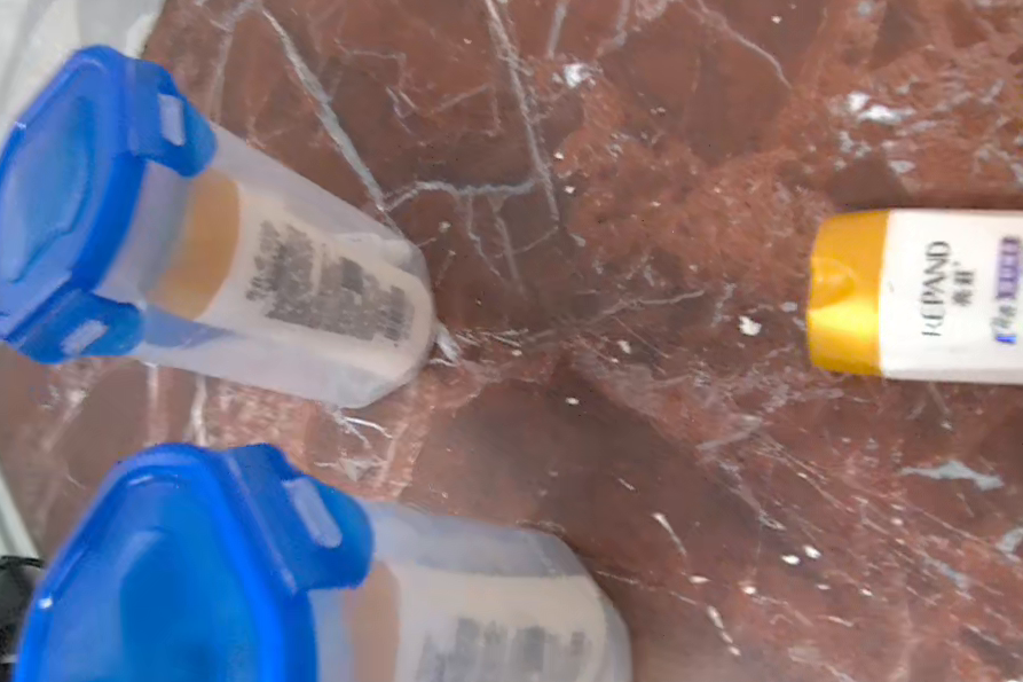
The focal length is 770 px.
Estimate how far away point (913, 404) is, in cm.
21.2
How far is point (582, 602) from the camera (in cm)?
22.7
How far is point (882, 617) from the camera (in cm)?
20.3
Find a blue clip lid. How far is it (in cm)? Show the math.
Location: (109, 120)
Edge pixels: (27, 355), (142, 62)
Apparent span = sqrt((142 - 27)^2 + (355 - 62)^2) = 315 px
Actual span: about 8.3 cm
Depth = focal length * actual span / apparent span = 770 * 8.3 / 315 = 20.3 cm
